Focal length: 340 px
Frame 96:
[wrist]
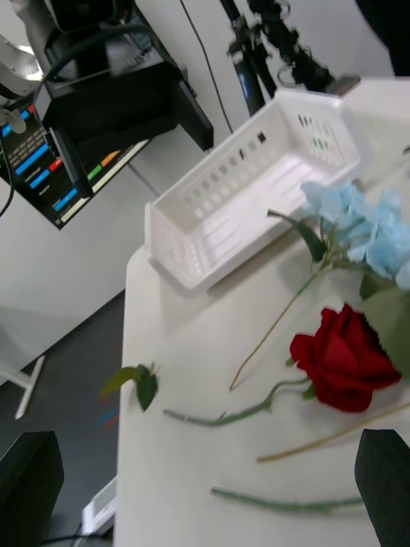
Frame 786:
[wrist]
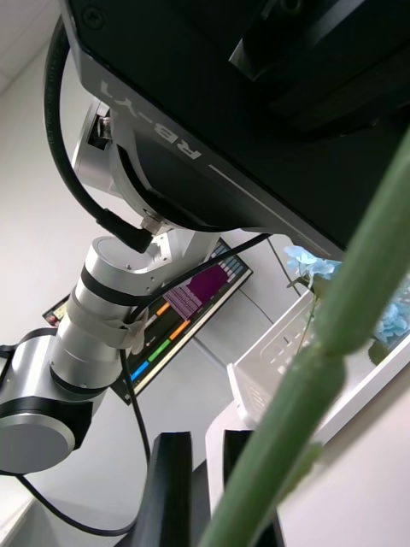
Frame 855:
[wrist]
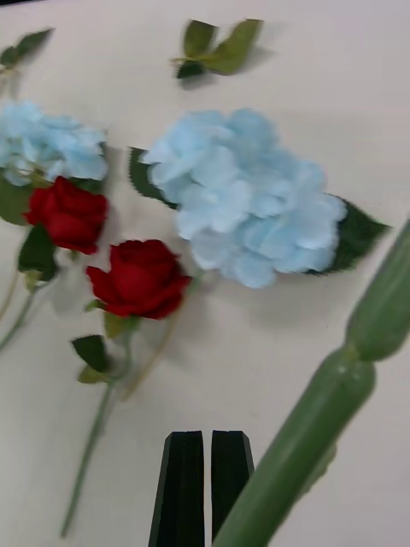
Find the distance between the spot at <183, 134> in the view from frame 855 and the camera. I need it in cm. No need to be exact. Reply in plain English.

Along the camera's viewing axis, the spot at <183, 134> in the view from frame 855 is 25 cm out.

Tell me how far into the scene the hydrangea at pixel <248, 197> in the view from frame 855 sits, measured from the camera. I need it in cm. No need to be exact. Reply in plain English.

The camera sees the hydrangea at pixel <248, 197> in the view from frame 855 at a depth of 20 cm.

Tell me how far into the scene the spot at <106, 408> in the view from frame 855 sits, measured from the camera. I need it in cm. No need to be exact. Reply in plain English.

The camera depth at the spot at <106, 408> in the view from frame 855 is 34 cm.

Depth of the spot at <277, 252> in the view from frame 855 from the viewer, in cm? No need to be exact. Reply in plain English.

The camera is separated from the spot at <277, 252> in the view from frame 855 by 22 cm.

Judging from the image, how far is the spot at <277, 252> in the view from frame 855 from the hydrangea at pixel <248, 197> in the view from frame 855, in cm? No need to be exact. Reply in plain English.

A string stretched from the spot at <277, 252> in the view from frame 855 to the hydrangea at pixel <248, 197> in the view from frame 855 would measure 4 cm.

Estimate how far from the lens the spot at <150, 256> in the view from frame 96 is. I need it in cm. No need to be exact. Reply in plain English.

Seen from the camera, the spot at <150, 256> in the view from frame 96 lies at a depth of 53 cm.

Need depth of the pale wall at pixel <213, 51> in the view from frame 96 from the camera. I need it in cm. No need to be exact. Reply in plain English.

The pale wall at pixel <213, 51> in the view from frame 96 lies at roughly 190 cm from the camera.

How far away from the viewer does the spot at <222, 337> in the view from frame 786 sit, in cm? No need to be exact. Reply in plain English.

Along the camera's viewing axis, the spot at <222, 337> in the view from frame 786 is 228 cm out.

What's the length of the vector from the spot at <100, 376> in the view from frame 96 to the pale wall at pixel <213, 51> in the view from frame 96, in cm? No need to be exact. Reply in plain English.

The distance of the spot at <100, 376> in the view from frame 96 from the pale wall at pixel <213, 51> in the view from frame 96 is about 205 cm.

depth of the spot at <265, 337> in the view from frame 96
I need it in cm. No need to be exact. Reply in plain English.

The picture puts the spot at <265, 337> in the view from frame 96 at a depth of 41 cm.

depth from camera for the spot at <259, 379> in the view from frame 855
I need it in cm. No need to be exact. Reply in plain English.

The spot at <259, 379> in the view from frame 855 is at a depth of 27 cm.

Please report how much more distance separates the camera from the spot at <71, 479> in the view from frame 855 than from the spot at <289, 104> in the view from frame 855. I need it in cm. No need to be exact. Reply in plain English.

The spot at <71, 479> in the view from frame 855 sits deeper in the scene than the spot at <289, 104> in the view from frame 855, by 5 cm.

